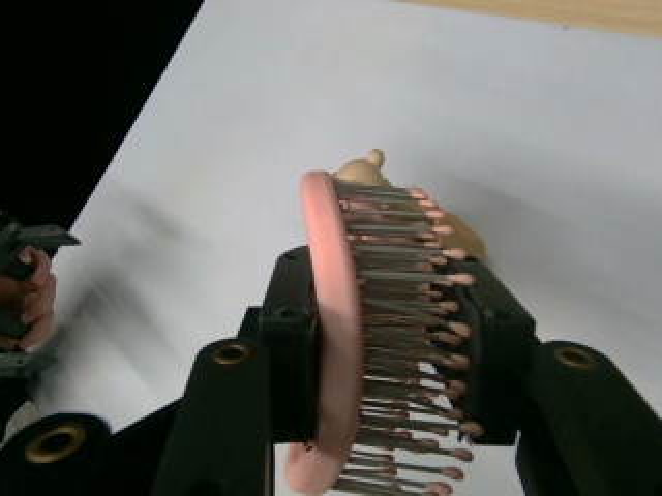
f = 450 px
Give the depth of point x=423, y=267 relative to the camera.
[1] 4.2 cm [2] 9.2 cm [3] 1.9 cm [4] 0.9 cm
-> [2]
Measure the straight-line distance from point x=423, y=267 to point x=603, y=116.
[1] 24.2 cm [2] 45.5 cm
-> [1]
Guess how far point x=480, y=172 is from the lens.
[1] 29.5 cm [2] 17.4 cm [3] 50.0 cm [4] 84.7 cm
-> [1]
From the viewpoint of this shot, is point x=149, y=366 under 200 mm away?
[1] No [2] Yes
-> [1]
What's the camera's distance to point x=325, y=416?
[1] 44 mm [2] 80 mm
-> [2]
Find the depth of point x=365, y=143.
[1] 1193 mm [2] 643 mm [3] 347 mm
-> [3]
